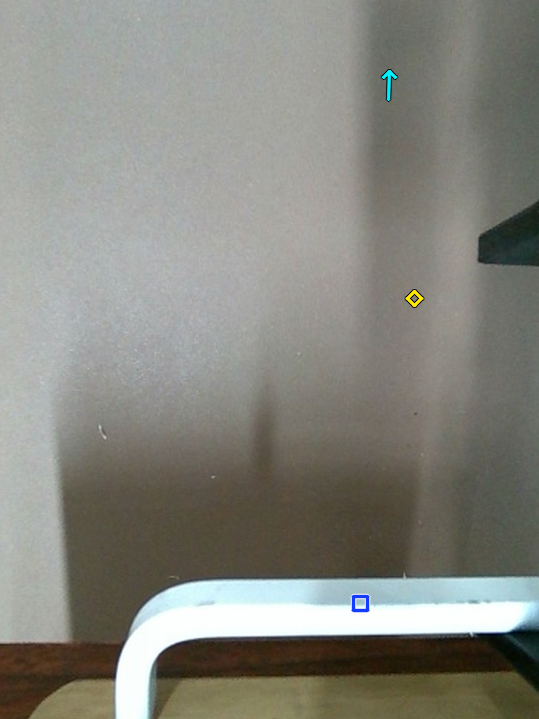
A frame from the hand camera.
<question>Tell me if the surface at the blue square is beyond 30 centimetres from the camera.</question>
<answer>No</answer>
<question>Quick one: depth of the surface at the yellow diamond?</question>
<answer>Estimated at 26.2 centimetres.</answer>
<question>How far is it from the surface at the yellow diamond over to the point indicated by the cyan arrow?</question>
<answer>Looks like 9.6 centimetres.</answer>
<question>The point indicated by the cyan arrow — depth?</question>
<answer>Estimated at 24.7 centimetres.</answer>
